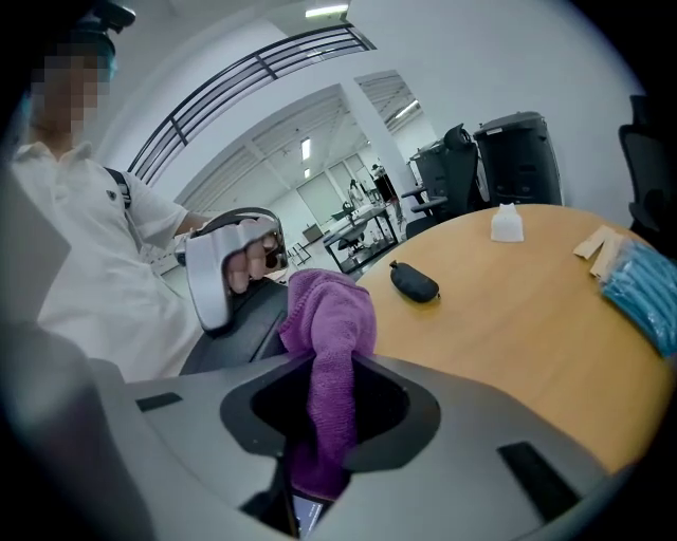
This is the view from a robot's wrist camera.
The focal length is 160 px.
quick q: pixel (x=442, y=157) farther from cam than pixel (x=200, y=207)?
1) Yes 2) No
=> 2
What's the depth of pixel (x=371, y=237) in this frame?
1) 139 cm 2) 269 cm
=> 2
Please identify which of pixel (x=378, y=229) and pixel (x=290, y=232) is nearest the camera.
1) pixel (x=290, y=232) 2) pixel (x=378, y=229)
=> 2
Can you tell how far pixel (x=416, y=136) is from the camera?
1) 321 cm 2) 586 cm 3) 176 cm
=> 1
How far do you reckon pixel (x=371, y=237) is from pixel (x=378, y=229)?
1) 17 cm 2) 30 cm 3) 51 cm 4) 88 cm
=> 1
